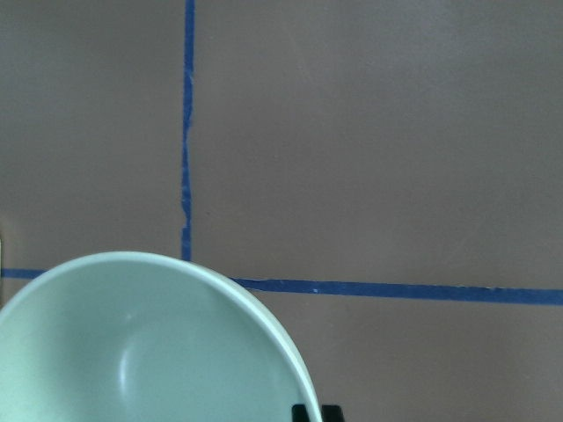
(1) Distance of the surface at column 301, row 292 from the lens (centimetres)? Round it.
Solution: 31
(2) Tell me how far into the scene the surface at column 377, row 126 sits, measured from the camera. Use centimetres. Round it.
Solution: 30
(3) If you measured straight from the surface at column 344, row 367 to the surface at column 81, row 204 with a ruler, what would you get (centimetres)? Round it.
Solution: 28
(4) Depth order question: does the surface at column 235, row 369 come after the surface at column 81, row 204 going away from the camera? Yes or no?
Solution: no
